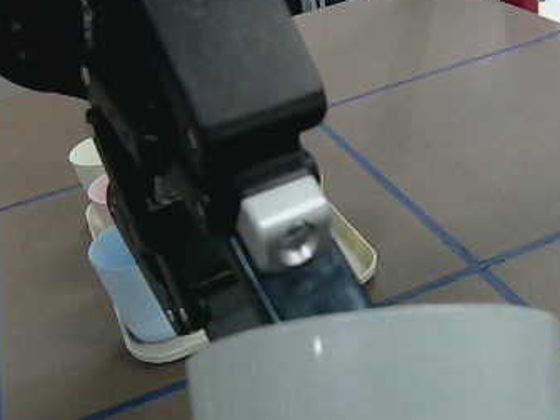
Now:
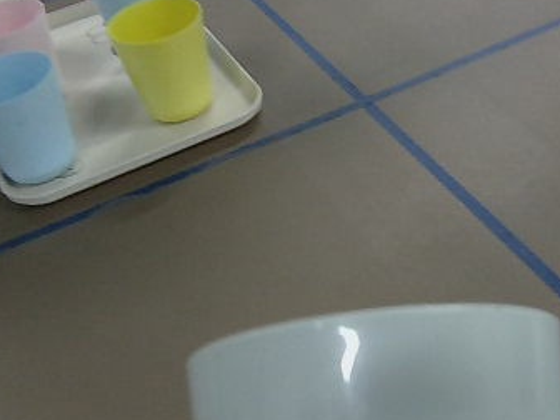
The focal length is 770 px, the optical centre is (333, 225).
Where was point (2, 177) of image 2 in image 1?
[128, 334]
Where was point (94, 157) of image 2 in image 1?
hidden
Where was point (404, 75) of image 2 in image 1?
[515, 241]
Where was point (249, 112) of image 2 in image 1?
[365, 275]
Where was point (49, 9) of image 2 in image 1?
hidden
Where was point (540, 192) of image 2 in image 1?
out of view
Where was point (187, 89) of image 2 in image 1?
hidden
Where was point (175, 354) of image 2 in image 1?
out of view
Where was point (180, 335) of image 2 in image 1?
out of view
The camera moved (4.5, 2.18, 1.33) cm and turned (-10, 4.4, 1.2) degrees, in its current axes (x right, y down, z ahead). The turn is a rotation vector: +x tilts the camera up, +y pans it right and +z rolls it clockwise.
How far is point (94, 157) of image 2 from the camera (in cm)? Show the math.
Same point in image 1: hidden, so can't triangulate
Estimated depth ~ 62.8 cm
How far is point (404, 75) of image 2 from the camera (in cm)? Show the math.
Same point in image 1: (515, 241)
Lens distortion: small
Without the rotation = (515, 241) rotated by (10, -4.4, -1.2) degrees = (454, 103)
Parallax in x = 454 - 404 = 50 px
Pixels from centre = 454 - 333 = 121 px
Depth = (focal length * move right - pixels from centre * move ahead) / parallax = (770 * 4.5 - 121 * 1.33) / 50 = (3465 - 160.93) / 50 = 3304.07 / 50 = 66.1 cm
